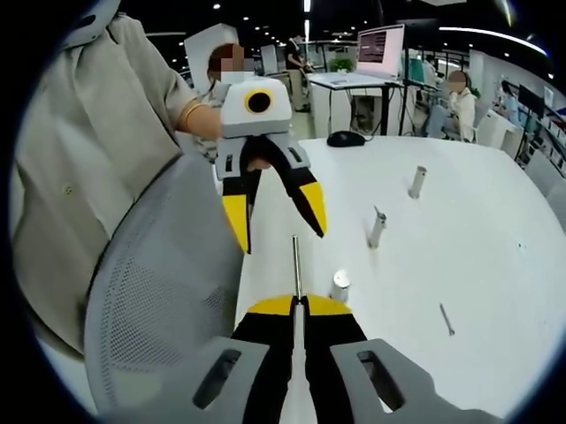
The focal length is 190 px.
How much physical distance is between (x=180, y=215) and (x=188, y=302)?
131mm

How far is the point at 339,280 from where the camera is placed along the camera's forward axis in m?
0.171

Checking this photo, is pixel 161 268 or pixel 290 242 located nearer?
pixel 161 268

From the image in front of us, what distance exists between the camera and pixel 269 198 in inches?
14.74

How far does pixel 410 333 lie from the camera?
0.162 m

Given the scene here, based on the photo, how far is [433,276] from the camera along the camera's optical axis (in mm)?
206

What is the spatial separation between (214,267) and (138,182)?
0.590 feet

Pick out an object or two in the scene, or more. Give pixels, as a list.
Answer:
- thin cotter pin (296,261)

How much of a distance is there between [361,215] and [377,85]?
0.484 metres

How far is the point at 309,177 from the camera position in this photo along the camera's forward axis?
17.3cm

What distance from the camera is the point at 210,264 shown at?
27.6 cm

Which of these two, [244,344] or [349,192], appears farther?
[349,192]

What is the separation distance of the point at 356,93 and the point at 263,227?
6.396 feet

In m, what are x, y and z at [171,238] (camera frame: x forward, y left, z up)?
(0.223, 0.174, -0.034)

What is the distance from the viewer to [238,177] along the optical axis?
6.21 inches

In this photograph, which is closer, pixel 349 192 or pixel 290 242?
pixel 290 242

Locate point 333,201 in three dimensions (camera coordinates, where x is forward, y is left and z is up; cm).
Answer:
(34.1, -7.4, 2.3)

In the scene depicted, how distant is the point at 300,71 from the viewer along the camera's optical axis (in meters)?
2.809
